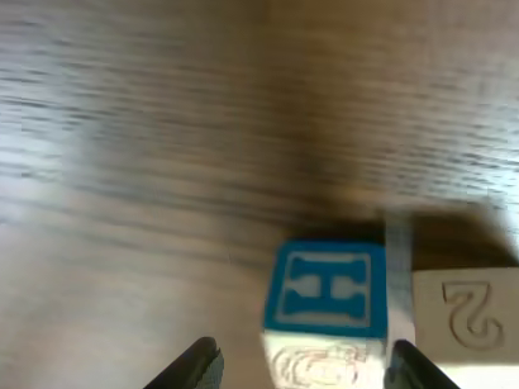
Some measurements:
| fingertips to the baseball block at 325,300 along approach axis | 12 mm. |
